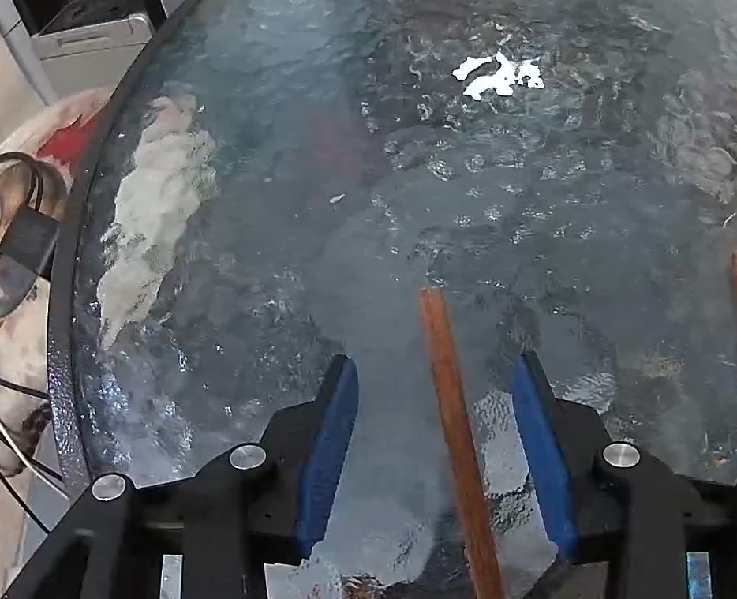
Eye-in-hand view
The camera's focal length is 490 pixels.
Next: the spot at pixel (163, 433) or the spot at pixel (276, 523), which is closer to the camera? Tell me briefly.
The spot at pixel (276, 523).
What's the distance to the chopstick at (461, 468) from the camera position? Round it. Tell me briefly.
It's about 12 cm away.
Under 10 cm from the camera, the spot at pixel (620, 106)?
No
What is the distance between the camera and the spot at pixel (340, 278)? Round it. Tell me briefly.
It's about 15 cm away.
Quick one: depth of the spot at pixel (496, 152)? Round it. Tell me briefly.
The spot at pixel (496, 152) sits about 16 cm away.
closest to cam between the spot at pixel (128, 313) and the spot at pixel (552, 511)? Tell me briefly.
Should be the spot at pixel (552, 511).
